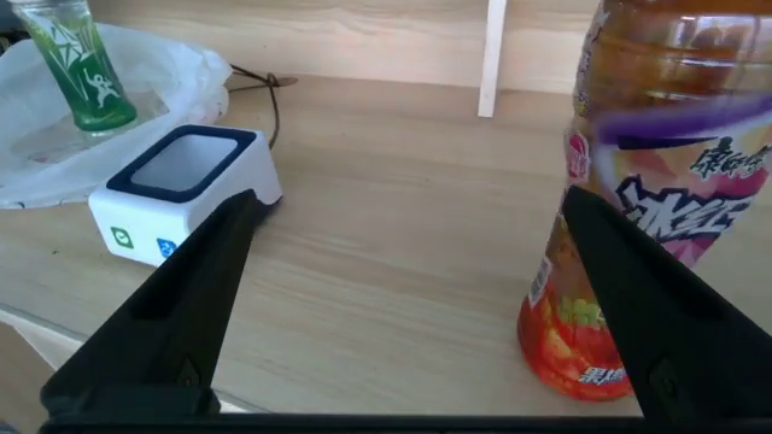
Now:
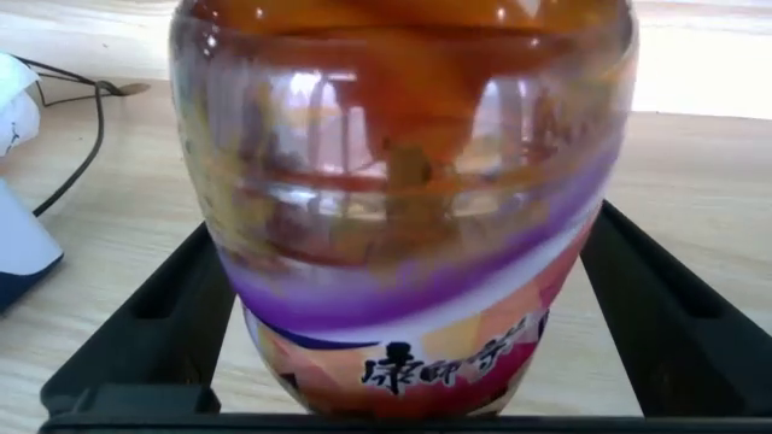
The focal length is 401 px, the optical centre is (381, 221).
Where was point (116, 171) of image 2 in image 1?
[295, 143]
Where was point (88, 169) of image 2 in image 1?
[278, 138]
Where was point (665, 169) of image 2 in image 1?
out of view
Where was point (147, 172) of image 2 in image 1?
[322, 144]
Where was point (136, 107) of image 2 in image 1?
[292, 96]
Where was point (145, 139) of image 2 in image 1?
[310, 119]
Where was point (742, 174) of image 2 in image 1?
out of view
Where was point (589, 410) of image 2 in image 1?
hidden
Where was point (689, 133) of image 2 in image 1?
out of view
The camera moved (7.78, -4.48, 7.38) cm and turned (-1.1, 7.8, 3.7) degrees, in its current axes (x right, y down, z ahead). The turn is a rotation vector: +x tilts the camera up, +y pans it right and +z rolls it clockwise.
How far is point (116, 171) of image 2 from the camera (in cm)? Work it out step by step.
Same point in image 1: (295, 143)
Lens distortion: small
Corrected for the turn = (295, 143) rotated by (1.1, -7.8, -3.7) degrees = (230, 139)
Parallax in x = 230 − 116 = 114 px
Pixels from centre = 230 − 381 = -151 px
Depth = (focal length × move right − pixels from centre × move ahead) ÷ parallax = (401 × 7.78 − (-151) × 7.38) ÷ 114 = (3119.78 − (-1114.38)) ÷ 114 = 4234.16 ÷ 114 = 37.1 cm
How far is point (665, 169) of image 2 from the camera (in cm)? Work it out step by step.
Same point in image 1: out of view, so can't triangulate
Depth ≈ 33.3 cm
